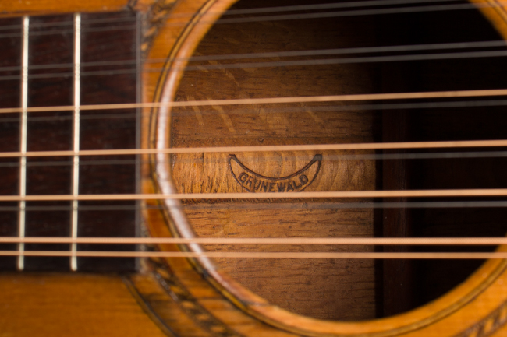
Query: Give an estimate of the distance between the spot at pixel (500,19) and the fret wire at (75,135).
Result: 3.4 inches
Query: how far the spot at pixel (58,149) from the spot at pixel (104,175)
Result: 0.4 inches
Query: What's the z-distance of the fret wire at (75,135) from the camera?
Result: 4.1 inches
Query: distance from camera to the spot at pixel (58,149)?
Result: 4.1 inches
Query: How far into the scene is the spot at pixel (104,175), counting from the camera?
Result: 4.1 inches
